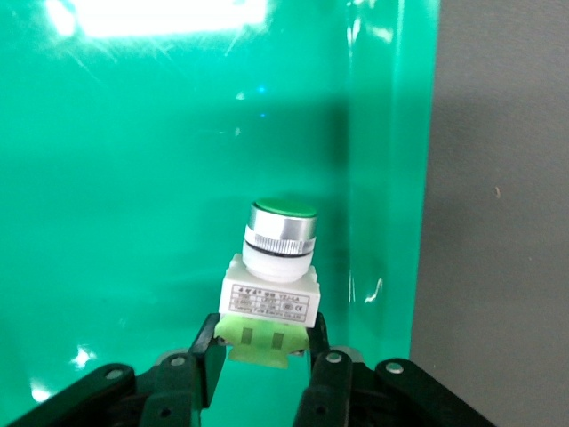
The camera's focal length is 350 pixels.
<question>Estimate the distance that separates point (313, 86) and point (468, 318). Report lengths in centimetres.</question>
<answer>15.6 centimeters.</answer>
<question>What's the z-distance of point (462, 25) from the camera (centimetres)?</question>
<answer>13.9 centimeters.</answer>
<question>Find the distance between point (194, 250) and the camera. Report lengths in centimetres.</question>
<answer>17.6 centimeters.</answer>
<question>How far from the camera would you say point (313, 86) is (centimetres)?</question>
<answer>14.6 centimeters.</answer>
